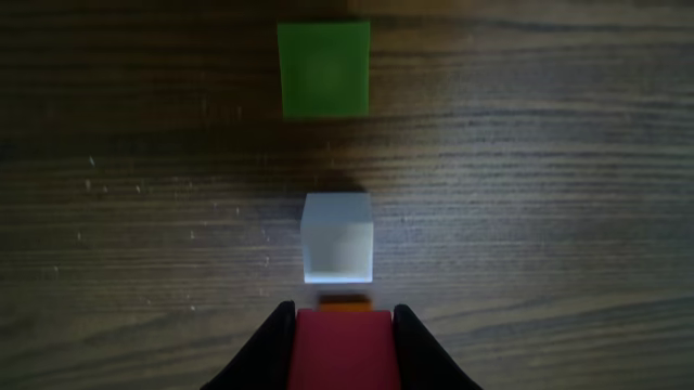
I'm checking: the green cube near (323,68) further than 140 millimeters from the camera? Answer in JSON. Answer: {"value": false}
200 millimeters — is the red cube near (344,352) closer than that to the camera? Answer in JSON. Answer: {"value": true}
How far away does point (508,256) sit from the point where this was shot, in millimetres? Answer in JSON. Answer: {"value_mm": 158}
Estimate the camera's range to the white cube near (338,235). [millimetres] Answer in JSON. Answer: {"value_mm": 125}
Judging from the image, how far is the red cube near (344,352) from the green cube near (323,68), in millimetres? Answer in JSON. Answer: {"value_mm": 76}
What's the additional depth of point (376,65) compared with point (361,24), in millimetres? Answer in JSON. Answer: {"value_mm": 28}
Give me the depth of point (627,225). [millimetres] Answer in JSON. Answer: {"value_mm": 151}
